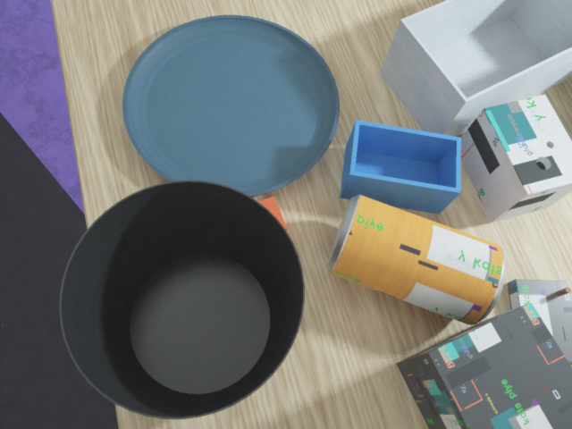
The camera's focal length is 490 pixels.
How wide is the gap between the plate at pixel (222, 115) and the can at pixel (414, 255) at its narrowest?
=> around 5 cm
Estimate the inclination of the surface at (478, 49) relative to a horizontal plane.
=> around 0°
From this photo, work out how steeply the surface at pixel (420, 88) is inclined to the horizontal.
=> around 90°
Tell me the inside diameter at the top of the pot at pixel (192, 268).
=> around 14 cm
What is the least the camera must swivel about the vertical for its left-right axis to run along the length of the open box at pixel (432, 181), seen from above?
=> around 8°
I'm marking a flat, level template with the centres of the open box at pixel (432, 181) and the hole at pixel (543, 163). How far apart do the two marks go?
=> around 11 cm
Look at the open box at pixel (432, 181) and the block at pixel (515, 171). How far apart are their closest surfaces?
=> around 2 cm
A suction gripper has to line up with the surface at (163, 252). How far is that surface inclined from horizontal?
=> around 75°
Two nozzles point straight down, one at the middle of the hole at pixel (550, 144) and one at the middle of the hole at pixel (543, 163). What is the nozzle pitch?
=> around 2 cm
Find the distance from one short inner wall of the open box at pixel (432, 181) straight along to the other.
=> around 8 cm
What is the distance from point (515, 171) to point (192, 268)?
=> around 27 cm
